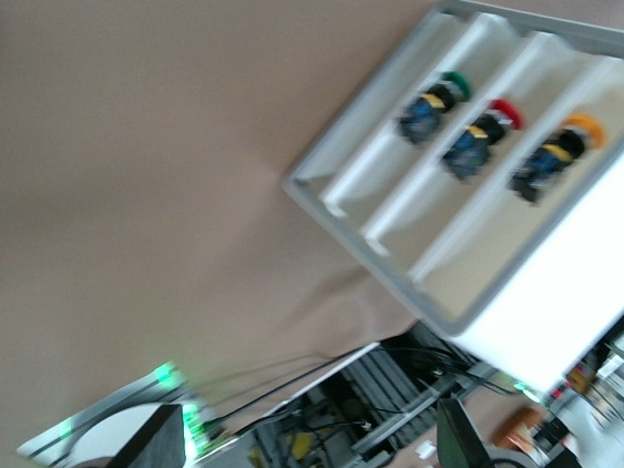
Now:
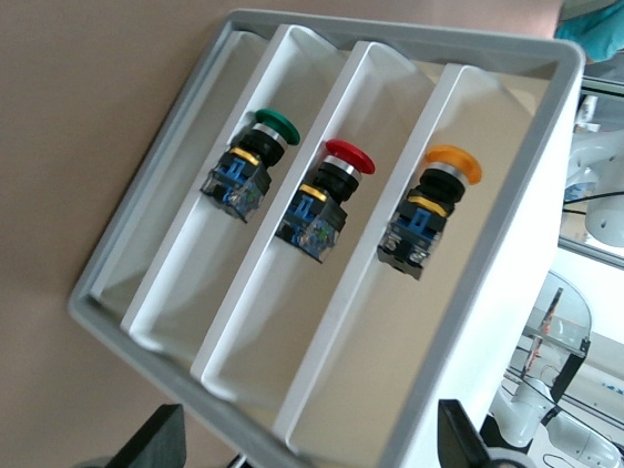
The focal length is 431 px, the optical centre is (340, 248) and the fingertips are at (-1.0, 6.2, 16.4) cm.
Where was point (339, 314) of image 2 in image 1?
[469, 212]
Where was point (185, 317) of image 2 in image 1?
[357, 206]
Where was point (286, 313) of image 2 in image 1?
[430, 217]
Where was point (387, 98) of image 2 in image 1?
[547, 75]
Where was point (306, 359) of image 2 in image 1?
[440, 237]
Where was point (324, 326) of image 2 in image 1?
[458, 219]
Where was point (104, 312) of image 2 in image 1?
[306, 189]
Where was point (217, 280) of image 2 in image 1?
[384, 187]
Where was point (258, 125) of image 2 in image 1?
[442, 82]
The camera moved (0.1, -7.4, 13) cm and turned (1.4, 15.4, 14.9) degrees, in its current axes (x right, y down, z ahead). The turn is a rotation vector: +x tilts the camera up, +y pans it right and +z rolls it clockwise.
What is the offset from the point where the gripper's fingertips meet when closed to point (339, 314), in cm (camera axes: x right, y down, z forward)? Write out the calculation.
In image 1: (469, 212)
Lens distortion: small
Without the rotation = (469, 212) rotated by (-1.4, -15.4, -14.9) degrees = (339, 208)
Parallax in y = 208 - 314 = -106 px
Pixels from centre = 208 - 248 = -40 px
Depth = (focal length · move down - pixels from centre · move ahead) / parallax = (431 · (-7.4) - (-40) · 13) / (-106) = (-3189.4 - (-520)) / (-106) = -2669.4 / (-106) = 25.2 cm
Right of the camera = (x - centre x) · depth / focal length = (339 - 340) · 25.2 / 431 = -0.1 cm
Down from the camera = (y - centre y) · depth / focal length = (314 - 248) · 25.2 / 431 = 3.9 cm
Offset = (right, down, depth) - fingertips = (-0.1, 3.9, 25.2) - (-1.0, 6.2, 16.4) = (0.9, -2.3, 8.8) cm
Would the fingertips close on that exact spot? no
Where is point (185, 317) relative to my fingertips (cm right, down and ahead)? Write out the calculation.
In image 1: (357, 206)
Lens distortion: small
Without the rotation = (357, 206) rotated by (-1.4, -15.4, -14.9) degrees = (230, 228)
Parallax in y = 228 - 317 = -89 px
Pixels from centre = 228 - 248 = -20 px
Depth = (focal length · move down - pixels from centre · move ahead) / parallax = (431 · (-7.4) - (-20) · 13) / (-89) = (-3189.4 - (-260)) / (-89) = -2929.4 / (-89) = 32.9 cm
Right of the camera = (x - centre x) · depth / focal length = (185 - 340) · 32.9 / 431 = -11.8 cm
Down from the camera = (y - centre y) · depth / focal length = (317 - 248) · 32.9 / 431 = 5.3 cm
Offset = (right, down, depth) - fingertips = (-11.8, 5.3, 32.9) - (-1.0, 6.2, 16.4) = (-10.8, -0.9, 16.5) cm
Would the fingertips close on that exact spot? no
